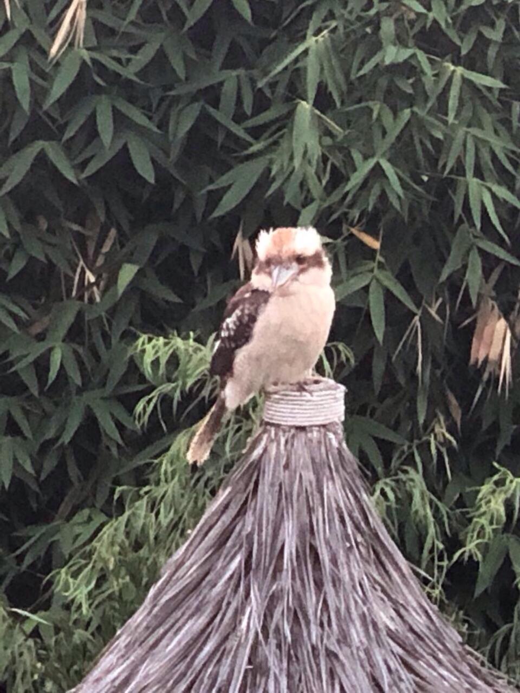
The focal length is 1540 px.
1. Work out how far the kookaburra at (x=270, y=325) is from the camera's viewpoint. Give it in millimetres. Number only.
2027
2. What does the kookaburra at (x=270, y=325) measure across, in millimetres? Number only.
135
